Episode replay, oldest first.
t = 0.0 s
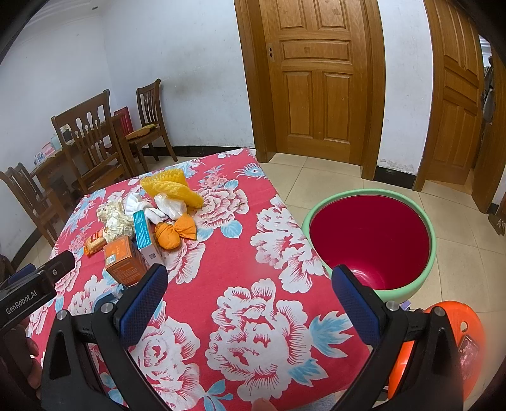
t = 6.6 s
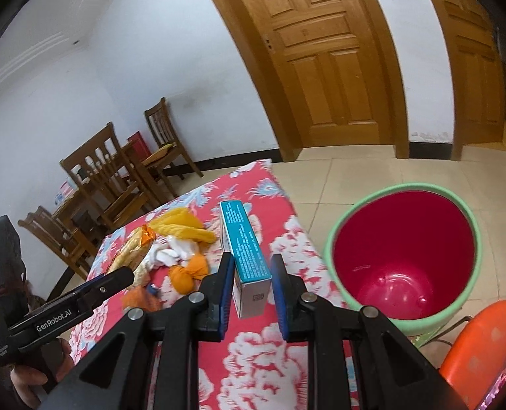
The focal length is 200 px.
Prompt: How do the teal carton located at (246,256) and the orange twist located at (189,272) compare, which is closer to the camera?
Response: the teal carton

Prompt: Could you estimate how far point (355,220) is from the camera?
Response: 0.318 m

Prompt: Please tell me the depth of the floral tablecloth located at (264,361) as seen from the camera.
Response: 0.161 m

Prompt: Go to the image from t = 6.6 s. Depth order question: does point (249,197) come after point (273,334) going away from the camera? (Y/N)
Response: Y

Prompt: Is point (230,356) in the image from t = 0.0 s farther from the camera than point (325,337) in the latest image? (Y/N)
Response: Y

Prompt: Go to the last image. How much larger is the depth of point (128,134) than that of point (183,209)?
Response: 1.994 m

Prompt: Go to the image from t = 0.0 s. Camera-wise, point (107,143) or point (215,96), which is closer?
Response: point (107,143)

